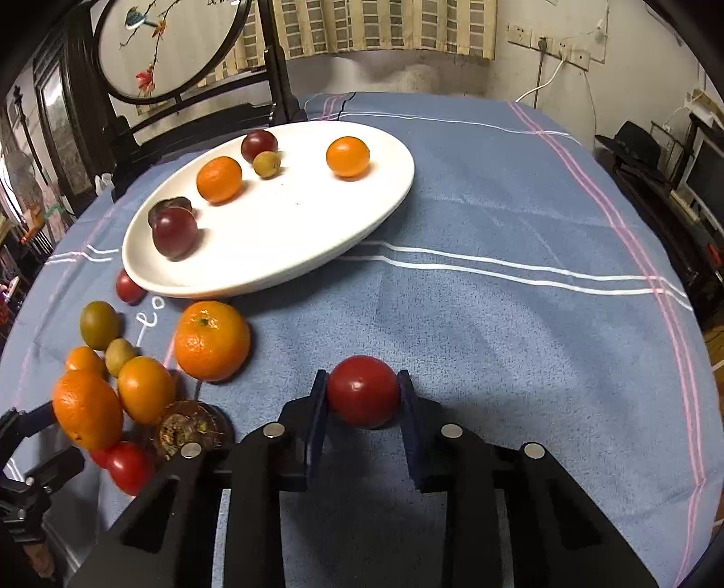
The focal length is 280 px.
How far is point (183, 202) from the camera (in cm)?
19.8
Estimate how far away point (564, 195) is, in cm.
20.8
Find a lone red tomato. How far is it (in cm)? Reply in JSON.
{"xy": [362, 390], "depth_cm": 10.2}
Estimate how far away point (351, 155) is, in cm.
20.5
